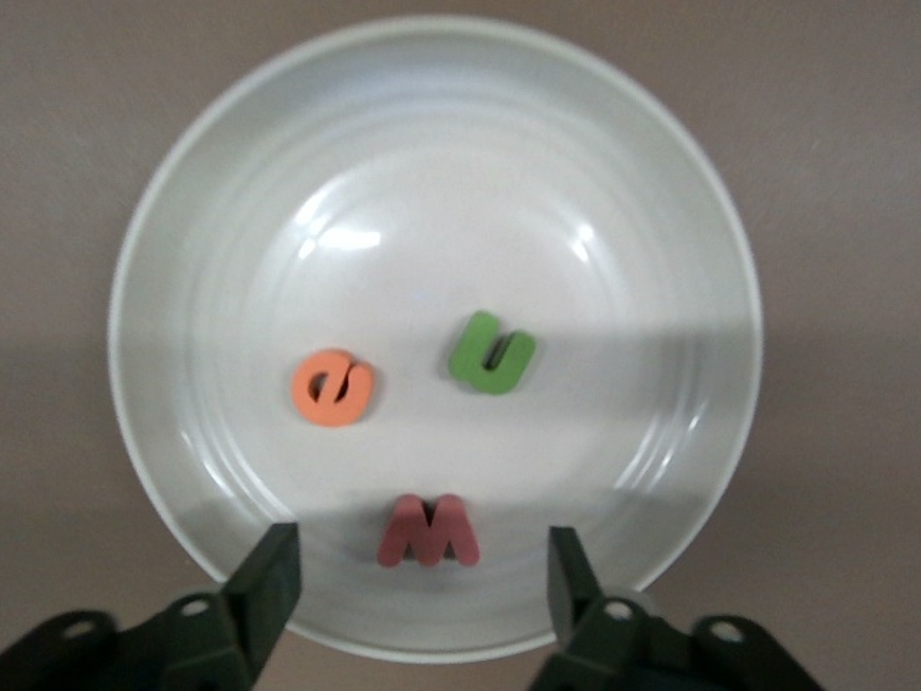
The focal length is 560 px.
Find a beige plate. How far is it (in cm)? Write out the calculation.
Pixel: (432, 187)
Edges: (151, 502), (715, 175)
Apparent size = sqrt((715 - 151)**2 + (502 - 175)**2) = 652 px
Actual size ~ 19.7 cm
Depth = focal length * actual size / apparent size = 560 * 19.7 / 652 = 16.9 cm
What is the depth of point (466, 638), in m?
0.191
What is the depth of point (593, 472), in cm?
19.7
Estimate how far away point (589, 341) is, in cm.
19.2
